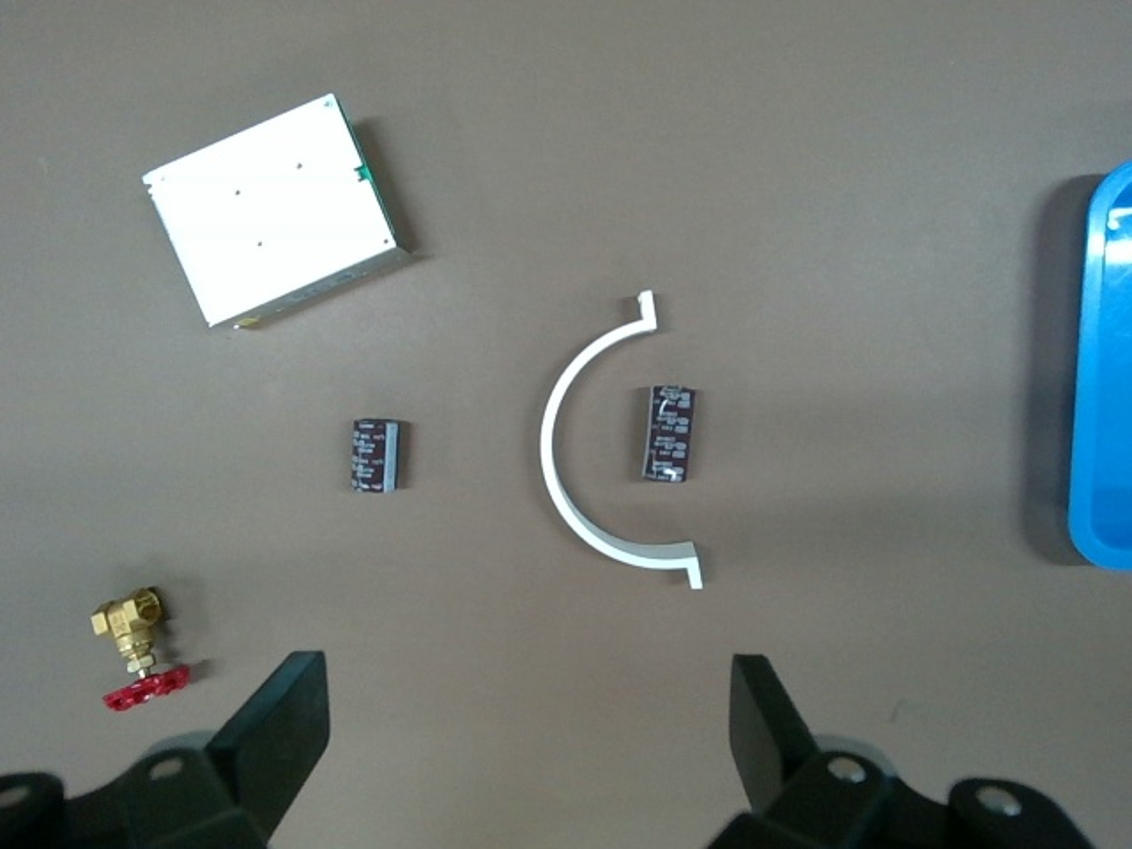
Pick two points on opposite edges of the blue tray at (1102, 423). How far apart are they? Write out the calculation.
True span: about 24.3 cm
Edges: (1100, 184), (1100, 565)
Span in the image = 565 - 184 = 381 px
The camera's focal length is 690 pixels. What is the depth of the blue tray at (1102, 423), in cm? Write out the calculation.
Distance = focal length * true span / span in the image = 690 * 24.3 / 381 = 44.0 cm
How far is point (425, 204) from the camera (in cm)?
45.4
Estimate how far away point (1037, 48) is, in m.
0.440
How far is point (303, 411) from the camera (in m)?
0.470
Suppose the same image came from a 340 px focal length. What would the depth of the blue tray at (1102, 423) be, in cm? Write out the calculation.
Distance = focal length * true span / span in the image = 340 * 24.3 / 381 = 21.7 cm
